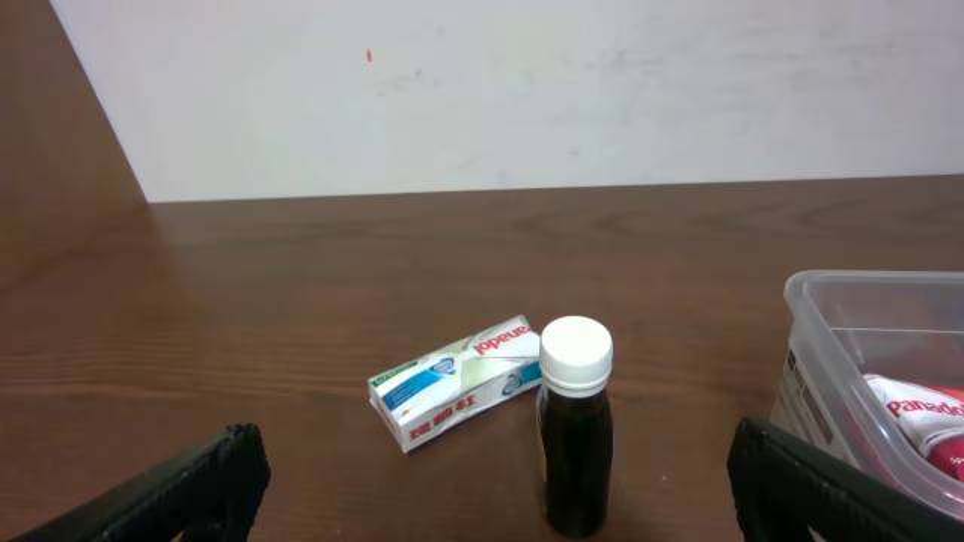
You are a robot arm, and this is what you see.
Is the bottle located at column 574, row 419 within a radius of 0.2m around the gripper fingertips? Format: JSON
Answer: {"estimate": true}
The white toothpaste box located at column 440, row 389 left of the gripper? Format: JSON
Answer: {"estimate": true}
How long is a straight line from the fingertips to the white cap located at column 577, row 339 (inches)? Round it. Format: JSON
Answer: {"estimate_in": 4}
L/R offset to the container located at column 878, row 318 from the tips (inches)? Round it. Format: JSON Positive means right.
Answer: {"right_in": 8}
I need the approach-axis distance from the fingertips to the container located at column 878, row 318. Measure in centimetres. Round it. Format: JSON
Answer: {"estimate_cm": 14}
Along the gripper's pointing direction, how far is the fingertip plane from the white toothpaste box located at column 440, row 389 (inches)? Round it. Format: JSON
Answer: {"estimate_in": 6}
